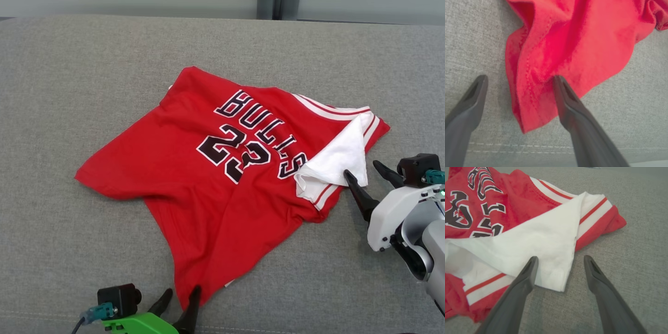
The spot at pixel (650, 158) is farther from the camera than the spot at pixel (496, 59) by 14 centimetres.
The spot at pixel (567, 5) appears at a camera distance of 11 centimetres.
The spot at pixel (496, 59) and the spot at pixel (554, 16) sit about 5 centimetres from each other.
Ranking the spot at pixel (504, 68) and the spot at pixel (452, 47) by depth, the farther comes out as the spot at pixel (504, 68).
